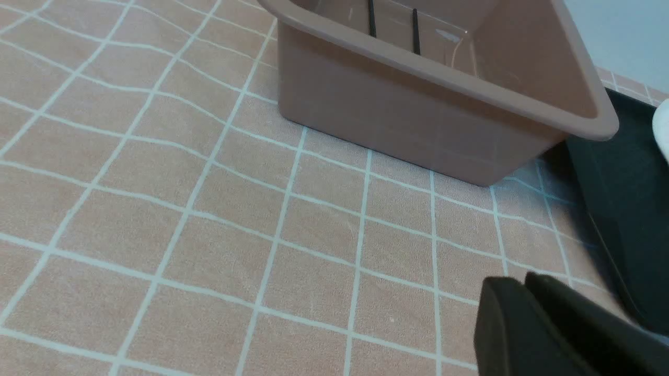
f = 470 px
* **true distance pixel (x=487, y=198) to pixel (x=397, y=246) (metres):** 0.097
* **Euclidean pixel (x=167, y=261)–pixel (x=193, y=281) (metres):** 0.016
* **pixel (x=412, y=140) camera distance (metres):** 0.310
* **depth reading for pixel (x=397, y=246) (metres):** 0.278
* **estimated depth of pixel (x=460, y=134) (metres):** 0.295
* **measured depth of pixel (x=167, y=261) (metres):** 0.224
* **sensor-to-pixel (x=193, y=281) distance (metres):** 0.221
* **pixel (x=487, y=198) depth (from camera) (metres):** 0.337
